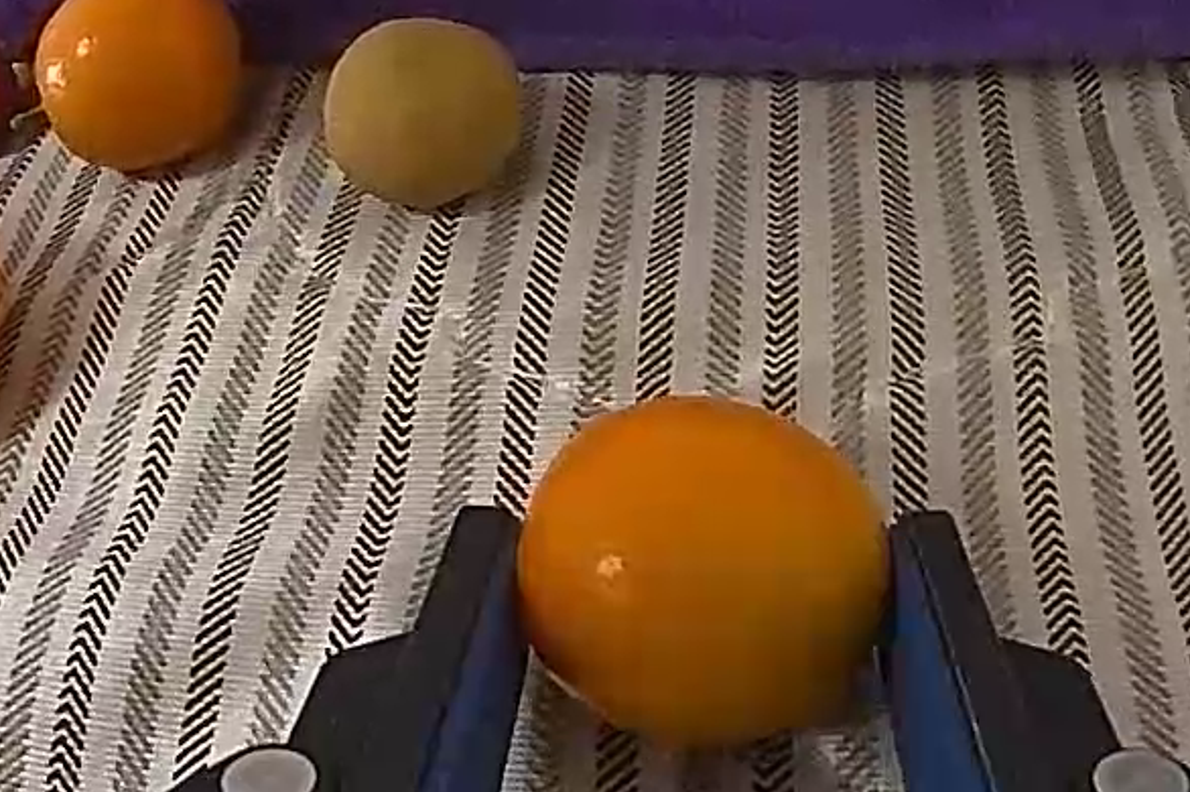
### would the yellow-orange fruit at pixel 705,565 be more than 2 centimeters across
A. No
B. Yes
B.

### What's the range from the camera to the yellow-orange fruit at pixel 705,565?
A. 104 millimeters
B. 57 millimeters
A.

